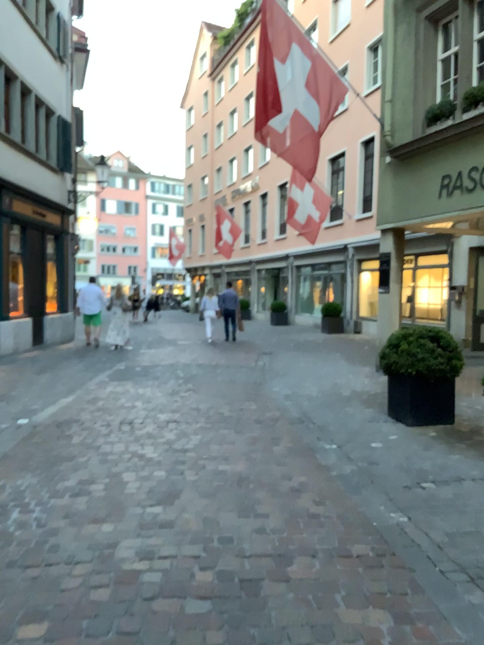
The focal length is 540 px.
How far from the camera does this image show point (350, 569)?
2588mm

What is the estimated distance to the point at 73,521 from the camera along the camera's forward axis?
3.00m

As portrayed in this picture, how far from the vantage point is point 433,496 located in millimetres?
3594

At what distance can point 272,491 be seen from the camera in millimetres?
3541

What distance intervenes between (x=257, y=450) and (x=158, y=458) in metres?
0.81

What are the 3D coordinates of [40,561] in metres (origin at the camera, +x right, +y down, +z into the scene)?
(-0.95, 1.16, 2.55)

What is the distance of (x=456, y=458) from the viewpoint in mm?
4355

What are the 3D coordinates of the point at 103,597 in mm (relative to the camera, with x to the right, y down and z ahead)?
(-575, 1177, 2264)

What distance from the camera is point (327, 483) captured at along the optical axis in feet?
12.3

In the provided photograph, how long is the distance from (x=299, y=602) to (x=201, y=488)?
1334 millimetres

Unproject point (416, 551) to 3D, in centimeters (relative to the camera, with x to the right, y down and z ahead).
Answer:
(91, 123, 283)

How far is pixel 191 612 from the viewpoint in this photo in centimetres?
219

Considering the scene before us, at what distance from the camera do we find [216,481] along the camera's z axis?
12.1 feet

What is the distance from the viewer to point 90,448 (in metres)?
4.37
